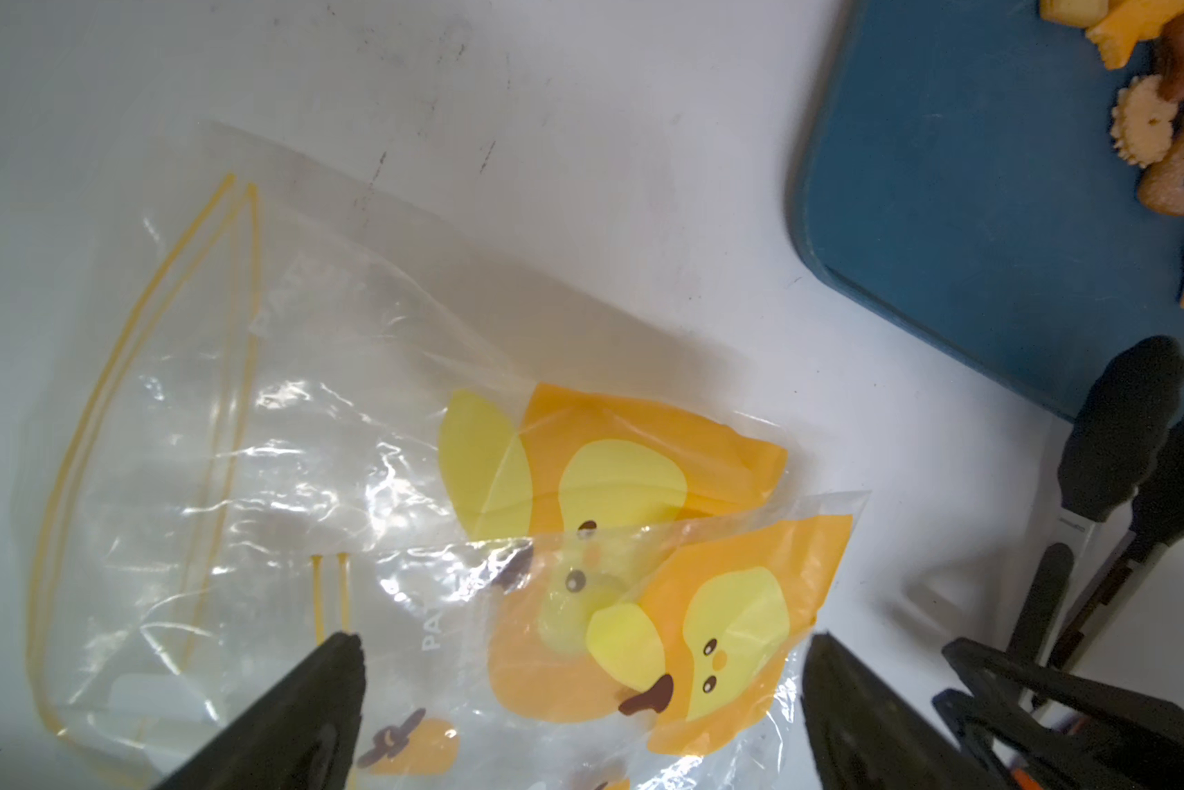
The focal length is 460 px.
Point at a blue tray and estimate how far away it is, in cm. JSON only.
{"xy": [966, 213], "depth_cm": 21.9}
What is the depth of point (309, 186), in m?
0.144
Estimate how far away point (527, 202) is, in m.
0.163
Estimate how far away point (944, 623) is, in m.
0.266
